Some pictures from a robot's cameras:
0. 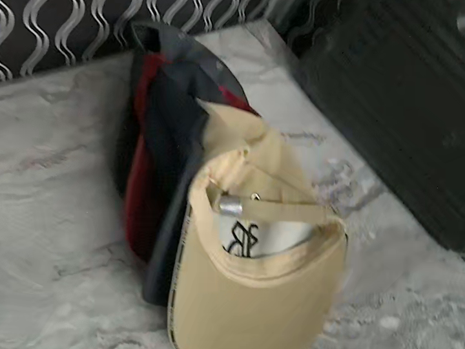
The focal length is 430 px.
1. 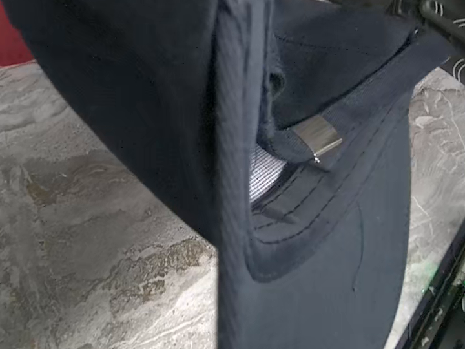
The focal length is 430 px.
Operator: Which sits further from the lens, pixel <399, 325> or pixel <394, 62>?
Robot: pixel <399, 325>
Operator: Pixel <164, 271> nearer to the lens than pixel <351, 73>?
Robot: no
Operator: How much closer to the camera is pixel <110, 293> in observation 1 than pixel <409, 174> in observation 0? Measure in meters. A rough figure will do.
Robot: 0.25 m
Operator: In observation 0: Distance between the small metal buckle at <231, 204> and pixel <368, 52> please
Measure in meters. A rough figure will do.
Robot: about 0.32 m
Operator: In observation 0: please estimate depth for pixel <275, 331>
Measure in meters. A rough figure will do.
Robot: about 0.44 m
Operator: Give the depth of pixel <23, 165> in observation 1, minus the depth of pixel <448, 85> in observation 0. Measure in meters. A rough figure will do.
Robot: -0.13 m
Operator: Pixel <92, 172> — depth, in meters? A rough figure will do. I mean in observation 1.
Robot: about 0.43 m
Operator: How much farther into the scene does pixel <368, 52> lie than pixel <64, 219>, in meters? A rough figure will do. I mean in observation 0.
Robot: about 0.16 m
